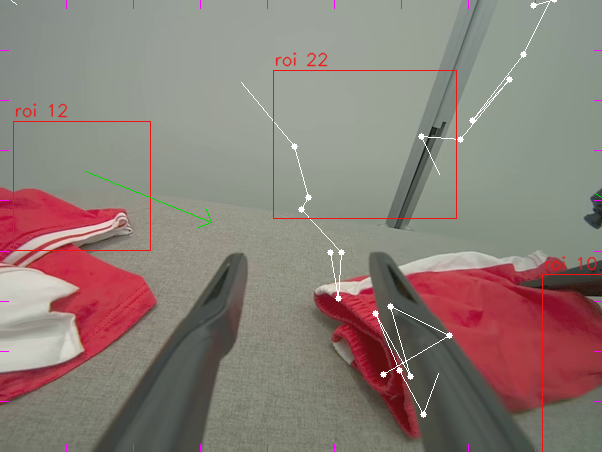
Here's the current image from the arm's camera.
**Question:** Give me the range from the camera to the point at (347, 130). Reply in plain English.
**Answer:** Depth: 667 millimetres.

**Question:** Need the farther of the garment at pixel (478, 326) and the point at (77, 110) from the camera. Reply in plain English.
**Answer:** Farther: the point at (77, 110)

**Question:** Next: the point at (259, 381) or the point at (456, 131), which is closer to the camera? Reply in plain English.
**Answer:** That's the point at (259, 381).

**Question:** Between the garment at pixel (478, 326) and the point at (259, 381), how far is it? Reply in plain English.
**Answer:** Close to 185 millimetres.

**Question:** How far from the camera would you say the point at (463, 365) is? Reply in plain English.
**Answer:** Estimated at 63 millimetres.

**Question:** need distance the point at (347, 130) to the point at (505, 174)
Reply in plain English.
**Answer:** ~411 millimetres

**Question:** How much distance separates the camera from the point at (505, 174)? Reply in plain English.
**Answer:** Close to 727 millimetres.

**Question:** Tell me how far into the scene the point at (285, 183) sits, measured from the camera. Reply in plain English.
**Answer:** It's 727 millimetres away.

